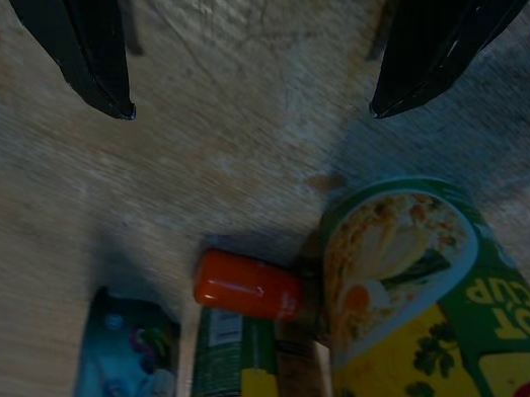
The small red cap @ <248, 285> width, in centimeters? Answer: 2.8 cm
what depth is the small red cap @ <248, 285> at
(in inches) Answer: 7.9 in
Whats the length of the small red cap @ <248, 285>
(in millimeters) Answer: 57 mm
